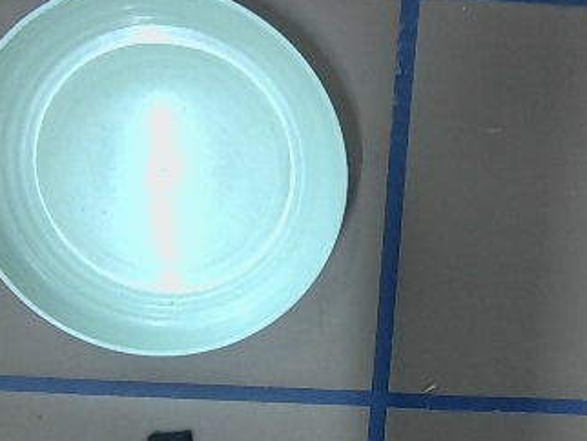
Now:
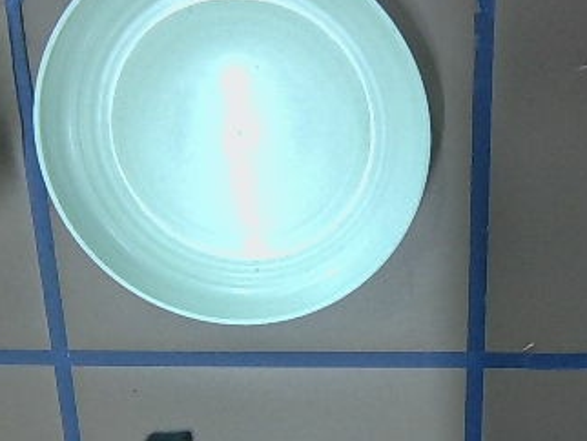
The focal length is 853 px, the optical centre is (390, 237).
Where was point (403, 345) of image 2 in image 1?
[311, 383]
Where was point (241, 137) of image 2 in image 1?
[165, 174]
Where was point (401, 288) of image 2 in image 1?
[312, 328]
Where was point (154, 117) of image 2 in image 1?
[79, 150]
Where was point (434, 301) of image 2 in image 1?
[343, 342]
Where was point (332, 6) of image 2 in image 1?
[261, 57]
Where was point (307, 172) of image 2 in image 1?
[227, 211]
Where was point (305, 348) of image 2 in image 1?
[214, 382]
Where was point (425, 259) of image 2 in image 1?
[336, 301]
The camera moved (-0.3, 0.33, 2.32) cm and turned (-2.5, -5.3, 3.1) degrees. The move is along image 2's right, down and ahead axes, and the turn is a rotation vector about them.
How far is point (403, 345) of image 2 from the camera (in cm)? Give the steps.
In image 1: (311, 383)
Lens distortion: small
With the camera's turn undone = (311, 383) rotated by (2.5, 5.3, -3.1) degrees = (397, 346)
Shift in x = 397 - 403 = -6 px, too small to triangulate
Depth ≈ 48.3 cm
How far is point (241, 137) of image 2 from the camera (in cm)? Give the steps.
In image 1: (165, 174)
Lens distortion: small
With the camera's turn undone = (165, 174) rotated by (2.5, 5.3, -3.1) degrees = (243, 148)
Shift in y = 148 - 137 = 11 px
Pixels from centre = 148 - 237 = -89 px
Depth = (focal length × move down - pixels from centre × move ahead) / shift = (853 × 0.33 - (-89) × 2.32) / 11 = (281.49 - (-206.48)) / 11 = 487.97 / 11 = 44.4 cm
